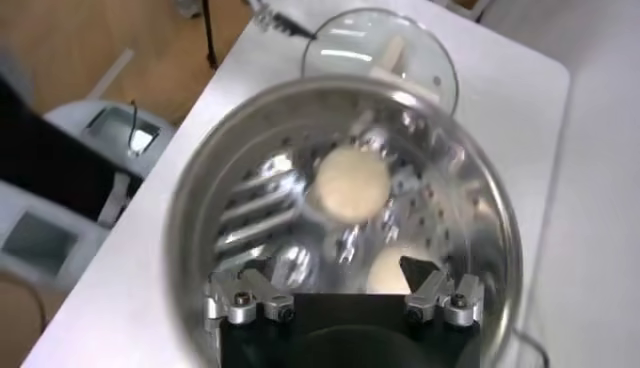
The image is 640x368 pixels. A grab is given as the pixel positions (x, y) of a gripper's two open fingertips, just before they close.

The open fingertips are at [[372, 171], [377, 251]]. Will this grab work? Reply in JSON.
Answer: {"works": false, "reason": "finger_hits_object"}

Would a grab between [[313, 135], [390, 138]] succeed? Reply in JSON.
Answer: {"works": false, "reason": "misses"}

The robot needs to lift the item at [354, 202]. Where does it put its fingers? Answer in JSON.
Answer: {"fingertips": [[308, 179], [393, 183]]}

